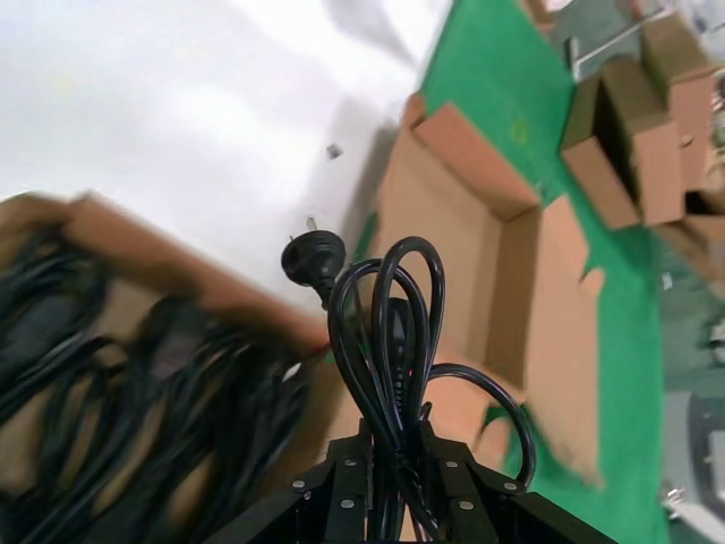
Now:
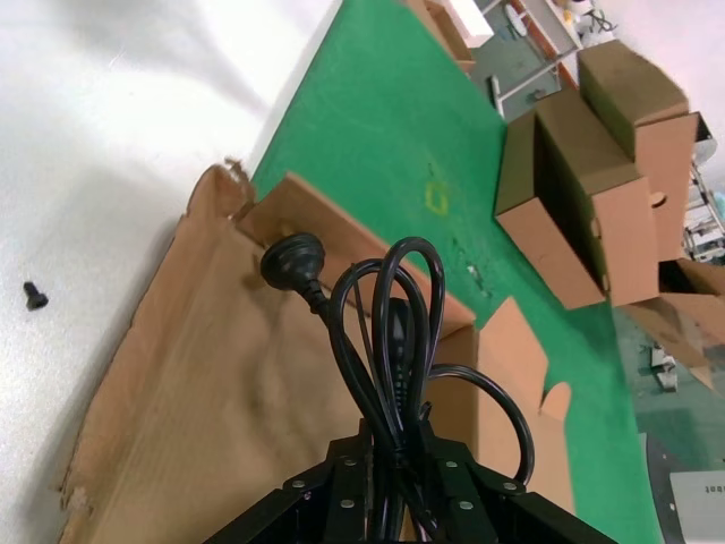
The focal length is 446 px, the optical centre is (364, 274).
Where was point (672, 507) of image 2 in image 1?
[706, 459]
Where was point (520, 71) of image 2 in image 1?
[602, 32]
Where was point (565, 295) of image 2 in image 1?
[609, 217]
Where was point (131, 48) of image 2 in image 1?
[354, 27]
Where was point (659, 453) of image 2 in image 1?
[702, 411]
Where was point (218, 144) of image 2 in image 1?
[395, 85]
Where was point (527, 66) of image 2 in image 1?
[610, 26]
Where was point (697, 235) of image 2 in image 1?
out of view
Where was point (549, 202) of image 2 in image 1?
[604, 139]
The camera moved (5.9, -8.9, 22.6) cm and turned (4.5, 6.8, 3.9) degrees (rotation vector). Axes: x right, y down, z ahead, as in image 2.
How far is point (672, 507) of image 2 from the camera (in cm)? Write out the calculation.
Match in image 1: (706, 459)
Lens distortion: small
Without the rotation = (706, 459) rotated by (-4.5, -6.8, -3.9) degrees = (650, 463)
Parallax in y = 463 - 507 = -44 px
Pixels from centre = 463 - 274 = 189 px
Depth = (focal length * move down - pixels from centre * move ahead) / parallax = (446 * (-8.9) - 189 * 22.6) / (-44) = (-3969.4 - 4271.4) / (-44) = -8240.8 / (-44) = 187.3 cm
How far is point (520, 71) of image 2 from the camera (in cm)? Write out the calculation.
Match in image 1: (602, 32)
Lens distortion: small
Without the rotation = (602, 32) rotated by (-4.5, -6.8, -3.9) degrees = (516, 74)
Parallax in x = 516 - 520 = -4 px, too small to triangulate
Estimated depth ≈ 383.2 cm
